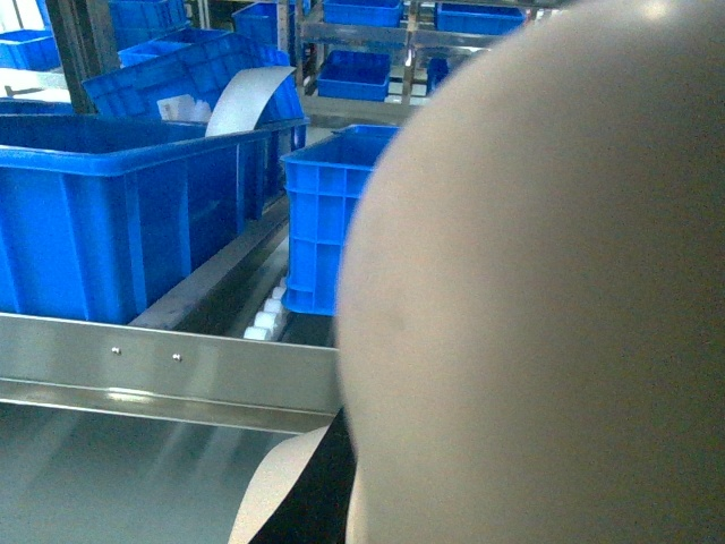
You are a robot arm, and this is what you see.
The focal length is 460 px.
From the viewpoint of this photo, the point at (x=61, y=43) is 37.5 inches away.
The point at (x=111, y=292) has a depth from the camera of 16.5 inches.
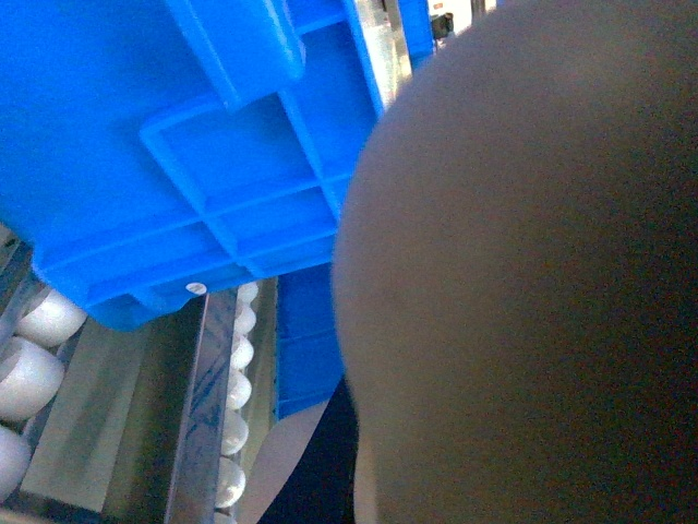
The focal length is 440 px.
From the viewpoint of this photo, the point at (x=408, y=397) is 2.2 inches away.
The point at (x=397, y=127) has a depth from the camera of 2.4 inches.
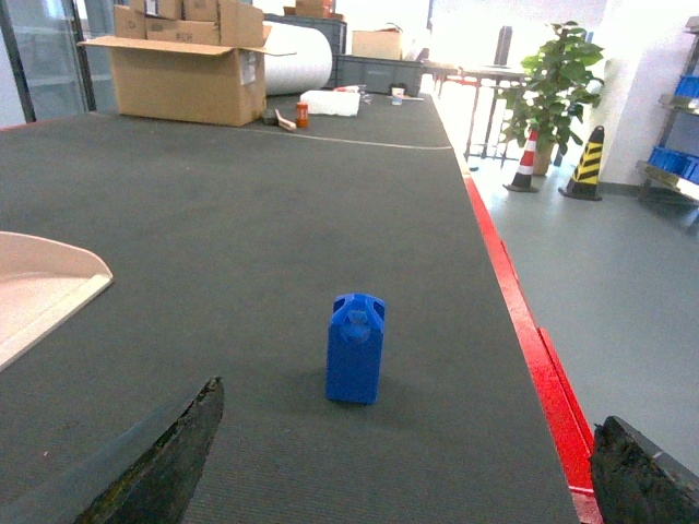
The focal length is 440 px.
From the viewpoint of this photo, the point at (x=504, y=276) is 24.3 inches away.
The point at (x=418, y=323) has a depth from the camera of 20.1 inches.
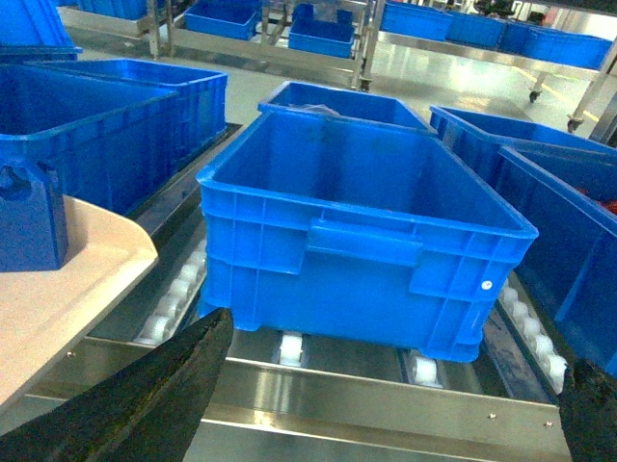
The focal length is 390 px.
From the viewpoint of this photo, the point at (x=275, y=315) is 16.0 inches away.
The point at (x=333, y=287) has a depth from the camera of 15.1 inches.
